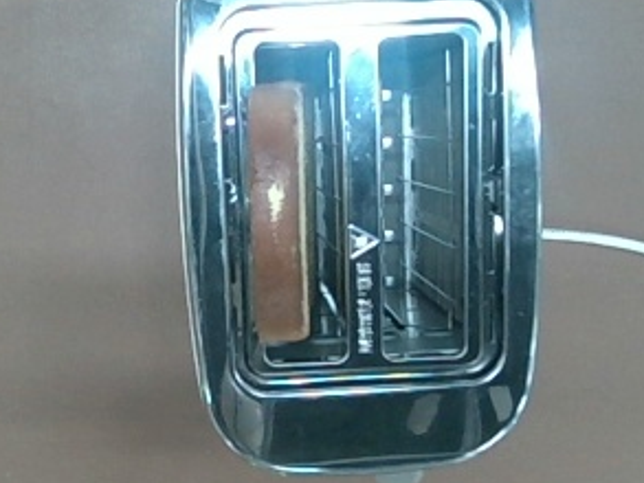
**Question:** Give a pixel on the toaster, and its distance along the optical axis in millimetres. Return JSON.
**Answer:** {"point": [359, 181], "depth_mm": 368}

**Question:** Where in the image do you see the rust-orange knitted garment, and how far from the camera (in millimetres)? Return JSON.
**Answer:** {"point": null, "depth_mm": null}

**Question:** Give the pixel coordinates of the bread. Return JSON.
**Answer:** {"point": [278, 209]}

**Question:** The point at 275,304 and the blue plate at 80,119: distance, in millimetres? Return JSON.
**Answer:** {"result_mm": null}

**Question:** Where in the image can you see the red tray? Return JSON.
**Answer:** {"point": null}

